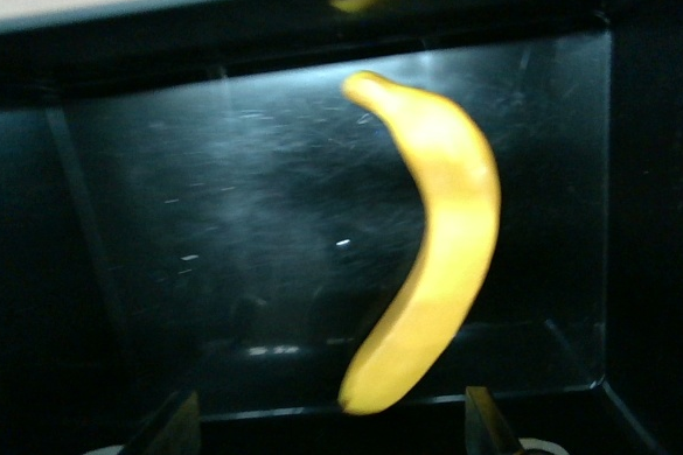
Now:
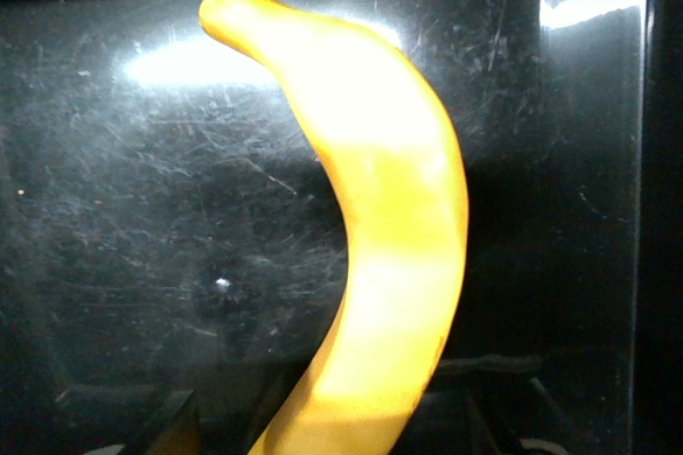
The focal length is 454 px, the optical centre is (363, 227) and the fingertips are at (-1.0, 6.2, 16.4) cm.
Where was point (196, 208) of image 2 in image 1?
[330, 197]
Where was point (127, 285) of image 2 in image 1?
[285, 244]
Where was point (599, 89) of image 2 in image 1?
[581, 123]
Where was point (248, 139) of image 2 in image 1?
[363, 156]
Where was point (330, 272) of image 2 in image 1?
[411, 237]
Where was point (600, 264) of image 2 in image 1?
[583, 233]
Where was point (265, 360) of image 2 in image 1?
[369, 292]
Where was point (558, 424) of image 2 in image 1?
[555, 347]
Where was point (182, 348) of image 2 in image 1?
[317, 283]
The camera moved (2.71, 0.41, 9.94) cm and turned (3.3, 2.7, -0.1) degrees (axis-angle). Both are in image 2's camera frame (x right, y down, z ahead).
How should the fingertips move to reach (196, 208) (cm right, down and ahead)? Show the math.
Same point in image 1: (330, 197)
Lens distortion: small
With the camera's turn undone = (330, 197) rotated by (-3.3, -2.7, 0.1) degrees = (309, 223)
Shift in x = 309 - 196 = 113 px
Pixels from centre = 309 - 363 = -54 px
Depth = (focal length * move right - pixels from centre * move ahead) / shift = (454 * 2.71 - (-54) * 9.94) / 113 = (1230.34 - (-536.76)) / 113 = 1767.1 / 113 = 15.6 cm
Right of the camera = (x - centre x) * depth / focal length = (196 - 363) * 15.6 / 454 = -5.7 cm
Down from the camera = (y - centre y) * depth / focal length = (208 - 227) * 15.6 / 454 = -0.7 cm
From the fingertips = (right, down, depth) - fingertips = (-5.7, -0.7, 15.6) - (-1.0, 6.2, 16.4) = (-4.7, -6.9, -0.8) cm
Would closing now pinch that exact spot? no
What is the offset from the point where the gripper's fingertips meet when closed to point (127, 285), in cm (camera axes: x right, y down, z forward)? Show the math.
Same point in image 1: (285, 244)
Lens distortion: small
With the camera's turn undone = (285, 244) rotated by (-3.3, -2.7, 0.1) degrees = (262, 270)
Shift in x = 262 - 127 = 135 px
Pixels from centre = 262 - 363 = -101 px
Depth = (focal length * move right - pixels from centre * move ahead) / shift = (454 * 2.71 - (-101) * 9.94) / 135 = (1230.34 - (-1003.94)) / 135 = 2234.28 / 135 = 16.6 cm
Right of the camera = (x - centre x) * depth / focal length = (127 - 363) * 16.6 / 454 = -8.6 cm
Down from the camera = (y - centre y) * depth / focal length = (285 - 227) * 16.6 / 454 = 2.1 cm
From the fingertips = (right, down, depth) - fingertips = (-8.6, 2.1, 16.6) - (-1.0, 6.2, 16.4) = (-7.6, -4.1, 0.2) cm
Would closing now pinch that exact spot? no
